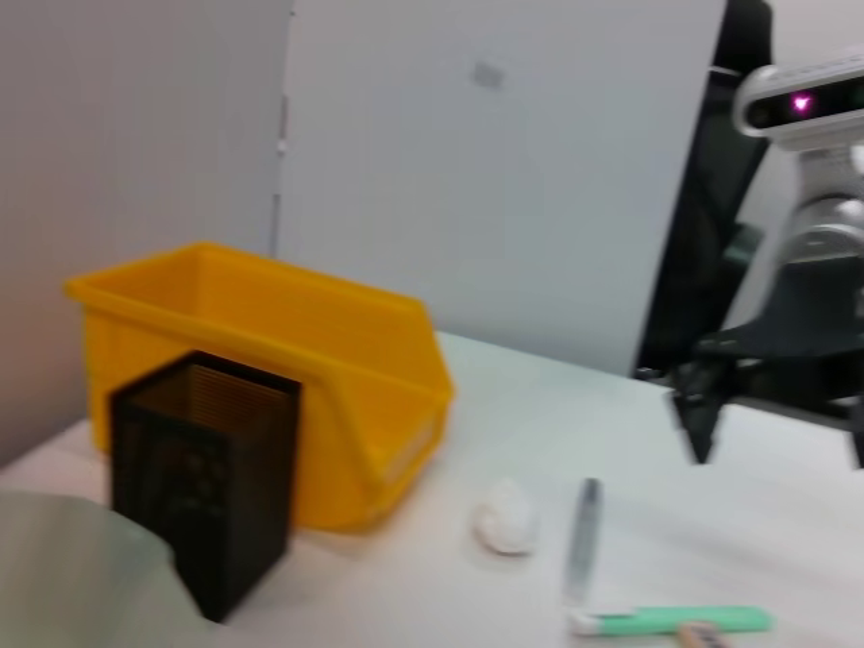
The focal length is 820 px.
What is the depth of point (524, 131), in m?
0.811
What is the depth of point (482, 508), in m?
0.519
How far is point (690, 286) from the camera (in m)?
2.073
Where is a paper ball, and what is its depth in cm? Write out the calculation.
Location: (506, 517)
Endpoints: (504, 479), (504, 555)
Size in pixels = 555 - 479 = 76 px
True size ≈ 4.8 cm
Distance = focal length × true size / size in pixels = 820 × 4.8 / 76 = 51.8 cm
